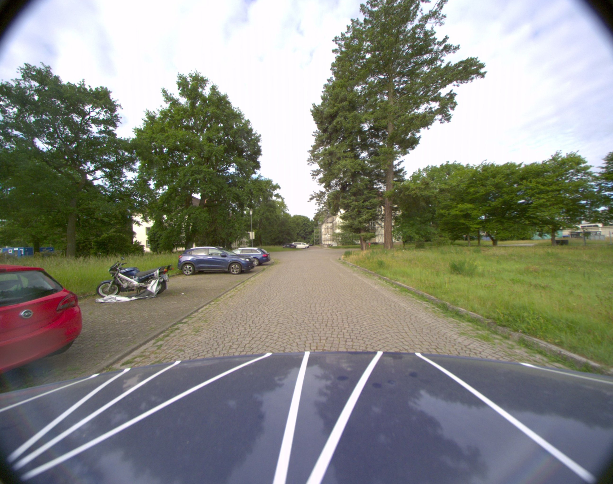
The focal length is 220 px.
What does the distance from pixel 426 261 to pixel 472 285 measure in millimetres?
5095

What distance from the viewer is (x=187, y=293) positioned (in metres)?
8.00

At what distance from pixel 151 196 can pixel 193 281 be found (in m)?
16.1

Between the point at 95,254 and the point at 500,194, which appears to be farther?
the point at 95,254

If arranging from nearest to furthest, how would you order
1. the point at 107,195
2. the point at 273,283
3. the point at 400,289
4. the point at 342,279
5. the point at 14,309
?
the point at 14,309, the point at 400,289, the point at 273,283, the point at 342,279, the point at 107,195

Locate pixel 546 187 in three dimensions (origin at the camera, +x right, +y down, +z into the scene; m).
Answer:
(24.42, -5.79, 22.05)

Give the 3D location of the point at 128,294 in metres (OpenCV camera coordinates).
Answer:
(-5.68, 1.60, 6.83)

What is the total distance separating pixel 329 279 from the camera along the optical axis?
1005 cm

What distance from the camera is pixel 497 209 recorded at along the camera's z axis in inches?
1130

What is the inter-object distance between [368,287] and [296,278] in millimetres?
3587

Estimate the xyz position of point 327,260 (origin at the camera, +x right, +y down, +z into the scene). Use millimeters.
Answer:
(1967, 1521, 20881)

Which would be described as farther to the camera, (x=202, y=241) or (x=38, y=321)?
(x=202, y=241)

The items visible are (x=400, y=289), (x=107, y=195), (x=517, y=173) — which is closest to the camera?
(x=400, y=289)

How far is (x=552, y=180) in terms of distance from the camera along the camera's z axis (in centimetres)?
2178

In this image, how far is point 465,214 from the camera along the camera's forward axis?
26892 millimetres

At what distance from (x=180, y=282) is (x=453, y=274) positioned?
38.7 ft

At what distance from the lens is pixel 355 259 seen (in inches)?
692

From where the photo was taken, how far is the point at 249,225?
2567 inches

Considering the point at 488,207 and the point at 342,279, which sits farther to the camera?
the point at 488,207

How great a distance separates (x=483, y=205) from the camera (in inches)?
1069

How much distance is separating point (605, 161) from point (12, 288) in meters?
33.0

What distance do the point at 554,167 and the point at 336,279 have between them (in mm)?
29834

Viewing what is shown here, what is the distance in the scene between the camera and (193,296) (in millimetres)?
7510
